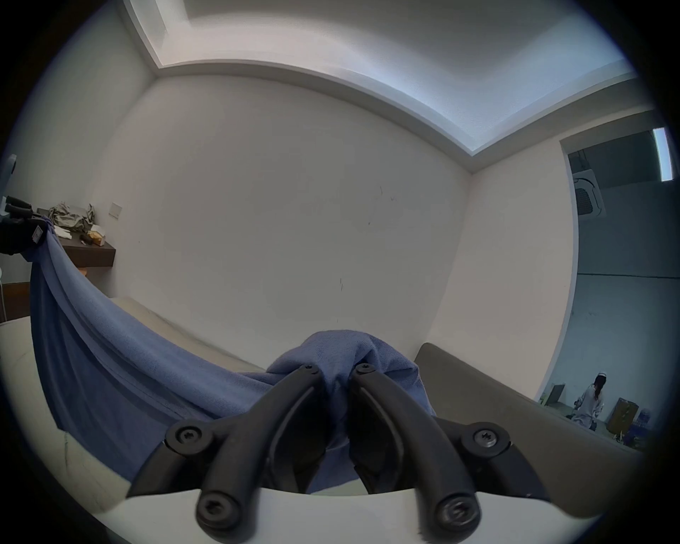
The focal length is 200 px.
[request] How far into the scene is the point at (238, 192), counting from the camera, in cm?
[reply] About 101 cm.
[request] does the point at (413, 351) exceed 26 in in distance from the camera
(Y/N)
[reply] Y.
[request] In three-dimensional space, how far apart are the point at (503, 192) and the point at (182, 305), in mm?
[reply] About 2128 mm.
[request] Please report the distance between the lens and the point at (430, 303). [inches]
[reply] About 49 in.
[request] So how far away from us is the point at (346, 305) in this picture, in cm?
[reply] About 114 cm.
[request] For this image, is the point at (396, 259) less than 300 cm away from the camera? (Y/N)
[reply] Y.
